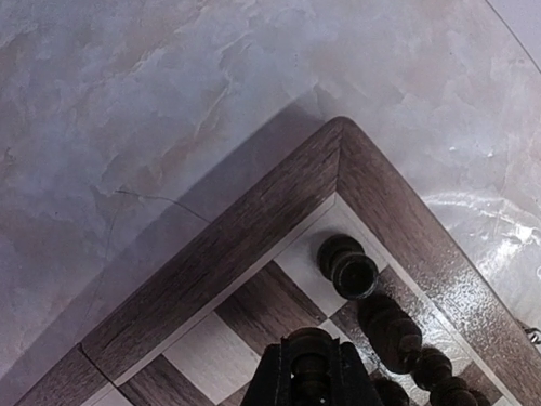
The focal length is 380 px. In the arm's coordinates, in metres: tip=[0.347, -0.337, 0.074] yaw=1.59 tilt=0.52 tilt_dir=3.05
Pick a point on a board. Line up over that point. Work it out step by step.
Board: pixel (228, 235)
Where the gripper would land: (308, 358)
Gap right in the image ≈ -0.025 m
Gap up in the image ≈ 0.029 m
Image right, in the arm's axes = (cos(yaw), sin(yaw)) = (cos(1.59), sin(1.59)) = (-0.019, 1.000)
Image up, in the arm's axes = (-sin(yaw), cos(yaw)) = (-1.000, -0.019)
Move = gap right · image right + gap up · image up = -0.025 · (-0.019, 1.000) + 0.029 · (-1.000, -0.019) = (-0.029, -0.026) m
Goal = tip + move = (0.347, -0.337) + (-0.029, -0.026) = (0.318, -0.363) m
Length of the move = √((-0.029)² + (-0.026)²) = 0.039 m
Lined up already (within 0.02 m)? 0.039 ≥ 0.02, so no
